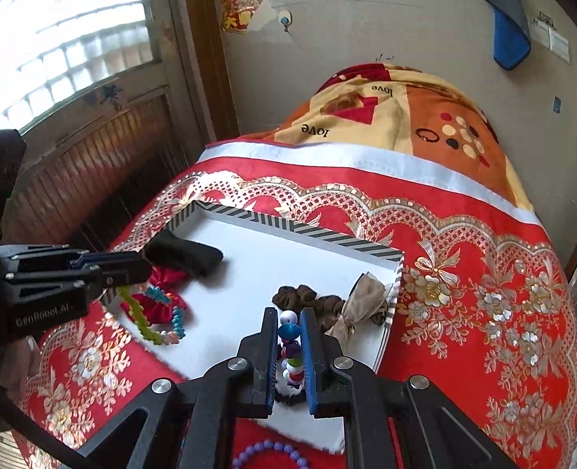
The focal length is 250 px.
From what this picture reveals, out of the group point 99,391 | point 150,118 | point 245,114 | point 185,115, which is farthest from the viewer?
point 245,114

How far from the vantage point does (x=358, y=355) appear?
0.710ft

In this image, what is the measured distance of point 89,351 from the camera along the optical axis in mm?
226

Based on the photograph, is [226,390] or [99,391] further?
[99,391]

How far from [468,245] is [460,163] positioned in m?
0.150

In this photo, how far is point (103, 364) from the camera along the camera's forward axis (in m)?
0.215

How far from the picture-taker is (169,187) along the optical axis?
0.480 metres

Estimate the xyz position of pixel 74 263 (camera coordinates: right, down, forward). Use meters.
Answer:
(-0.149, 0.016, 0.122)

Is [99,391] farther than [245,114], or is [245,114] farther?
[245,114]

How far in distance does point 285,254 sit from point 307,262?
33 mm

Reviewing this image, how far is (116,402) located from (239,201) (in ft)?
1.141

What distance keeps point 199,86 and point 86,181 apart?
1.407 feet

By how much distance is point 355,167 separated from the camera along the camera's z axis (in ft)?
1.233

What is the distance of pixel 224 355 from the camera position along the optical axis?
0.747 feet

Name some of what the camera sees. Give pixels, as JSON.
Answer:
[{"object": "purple bead bracelet", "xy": [269, 465]}]

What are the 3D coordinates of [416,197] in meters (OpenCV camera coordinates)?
(0.194, -0.059, 0.337)

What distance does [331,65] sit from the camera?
55.0 cm

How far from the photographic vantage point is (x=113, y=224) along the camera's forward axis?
49.3 cm
